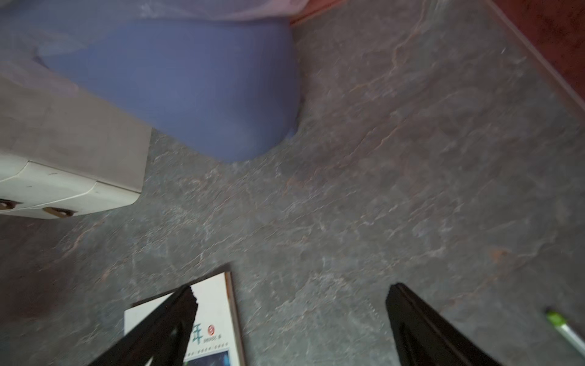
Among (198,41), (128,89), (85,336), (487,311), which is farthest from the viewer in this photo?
(85,336)

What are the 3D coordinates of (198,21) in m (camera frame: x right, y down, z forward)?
(-0.056, -0.092, 0.126)

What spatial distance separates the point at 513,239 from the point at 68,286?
695mm

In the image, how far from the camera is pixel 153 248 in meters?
0.36

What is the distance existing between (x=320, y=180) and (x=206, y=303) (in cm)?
23.5

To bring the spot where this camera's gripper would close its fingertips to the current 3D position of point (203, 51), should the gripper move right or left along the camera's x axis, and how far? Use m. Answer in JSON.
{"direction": "left", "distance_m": 0.060}

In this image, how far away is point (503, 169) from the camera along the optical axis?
0.25 m

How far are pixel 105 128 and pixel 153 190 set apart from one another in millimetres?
122

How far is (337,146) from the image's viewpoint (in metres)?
0.32

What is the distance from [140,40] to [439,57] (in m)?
0.39

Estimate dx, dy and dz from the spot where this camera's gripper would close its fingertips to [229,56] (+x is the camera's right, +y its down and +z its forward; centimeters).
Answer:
(-4.6, -13.8, 6.1)

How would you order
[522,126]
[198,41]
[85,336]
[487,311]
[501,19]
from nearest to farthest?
[198,41]
[487,311]
[522,126]
[501,19]
[85,336]

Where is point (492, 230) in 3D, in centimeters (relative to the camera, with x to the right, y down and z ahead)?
(23.3, 5.4, 23.5)

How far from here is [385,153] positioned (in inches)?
11.55

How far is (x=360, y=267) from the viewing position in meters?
0.26

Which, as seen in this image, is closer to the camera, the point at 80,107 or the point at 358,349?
the point at 358,349

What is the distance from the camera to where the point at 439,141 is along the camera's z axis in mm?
278

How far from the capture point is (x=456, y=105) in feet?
0.94

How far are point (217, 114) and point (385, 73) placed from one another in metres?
0.28

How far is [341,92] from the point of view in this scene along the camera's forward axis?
1.124ft

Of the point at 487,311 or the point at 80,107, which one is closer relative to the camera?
the point at 487,311

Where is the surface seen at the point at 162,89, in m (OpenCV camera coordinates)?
(-0.100, -0.067, 0.161)

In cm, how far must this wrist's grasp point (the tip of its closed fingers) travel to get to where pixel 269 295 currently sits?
21.1

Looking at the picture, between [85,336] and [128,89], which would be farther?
[85,336]

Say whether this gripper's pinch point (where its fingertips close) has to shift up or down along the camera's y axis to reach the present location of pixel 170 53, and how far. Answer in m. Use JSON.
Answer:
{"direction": "up", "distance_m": 0.129}

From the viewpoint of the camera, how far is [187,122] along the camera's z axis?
20.5 centimetres

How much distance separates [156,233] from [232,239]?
15.6 cm
